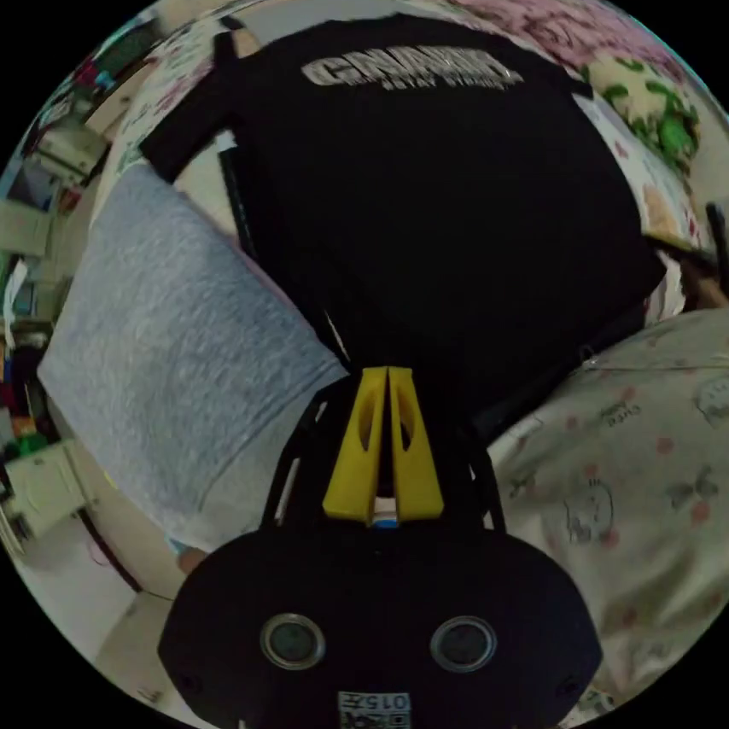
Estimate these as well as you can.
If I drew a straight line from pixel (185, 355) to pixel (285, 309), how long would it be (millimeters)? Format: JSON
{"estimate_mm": 82}
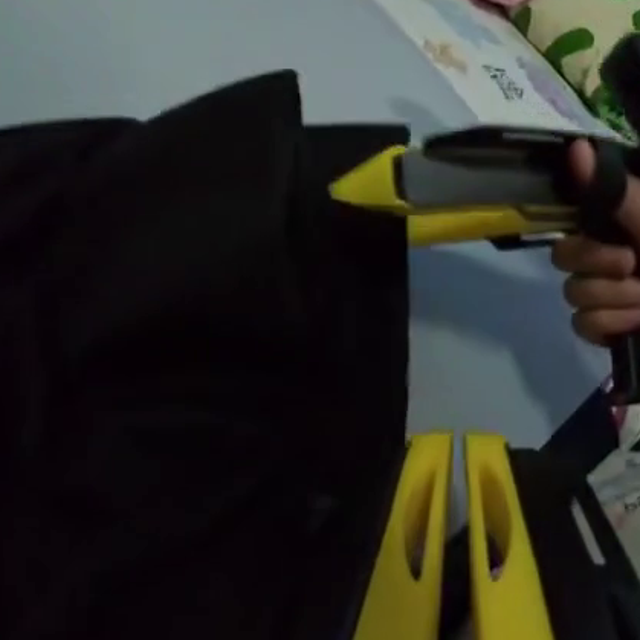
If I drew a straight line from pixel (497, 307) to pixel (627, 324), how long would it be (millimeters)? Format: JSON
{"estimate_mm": 136}
